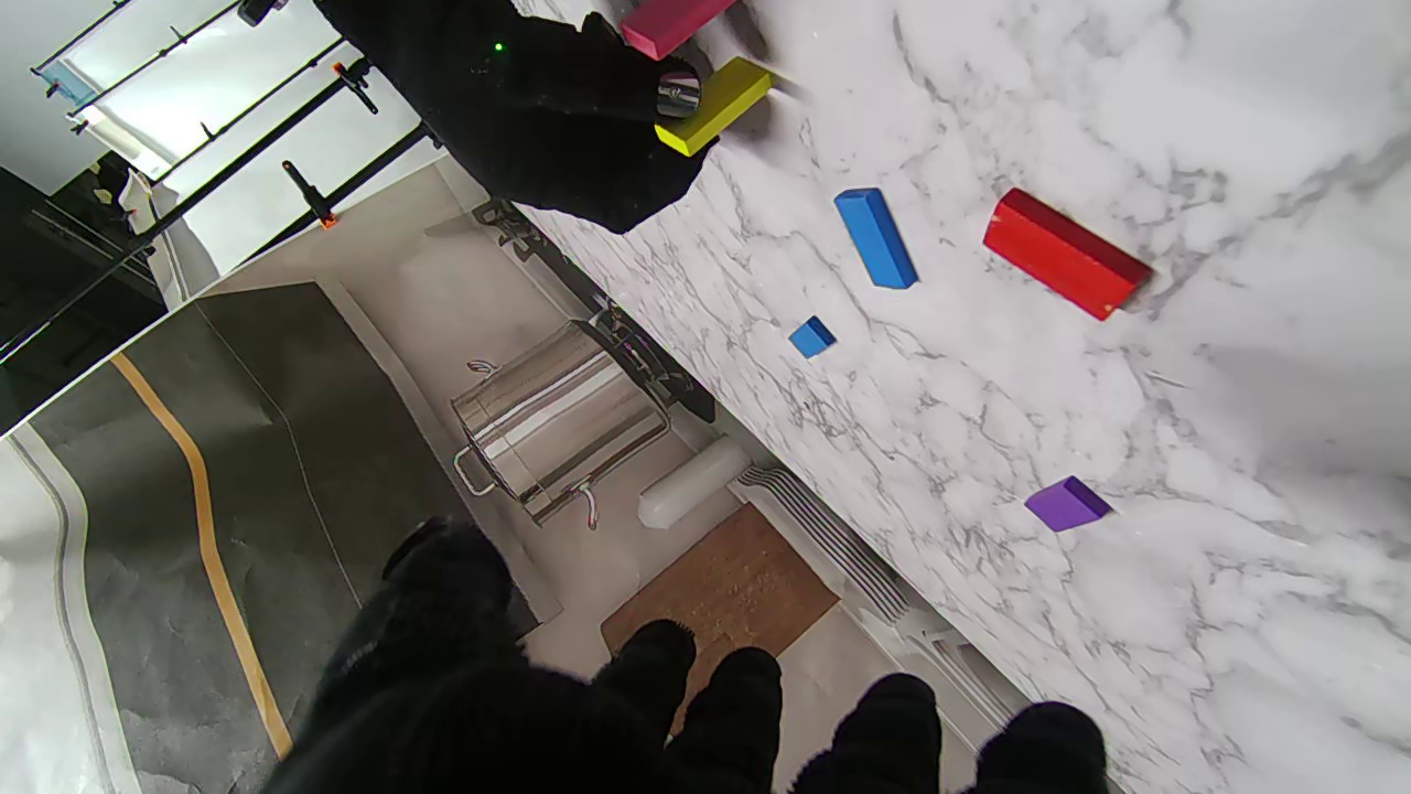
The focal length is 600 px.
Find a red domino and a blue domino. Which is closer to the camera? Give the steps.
Red domino: pixel (1085, 268), depth ≈ 16.6 cm
Blue domino: pixel (860, 202), depth ≈ 22.9 cm
Comparison: 16.6 < 22.9
Closer to the camera: red domino
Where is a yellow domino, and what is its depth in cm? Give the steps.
Position in the image: (736, 86)
Edge pixels: (668, 145), (759, 67)
Span in pixels = sqrt((759 - 668)^2 + (145 - 67)^2) = 120 px
Actual span ≈ 4.5 cm
Distance from the camera = focal length * actual span / span in pixels = 600 * 4.5 / 120 = 22.5 cm
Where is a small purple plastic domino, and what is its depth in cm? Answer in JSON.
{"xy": [1065, 505], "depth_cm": 26.4}
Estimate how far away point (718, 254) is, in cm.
40.8
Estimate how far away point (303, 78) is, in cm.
361.4
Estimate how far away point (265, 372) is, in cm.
100.3
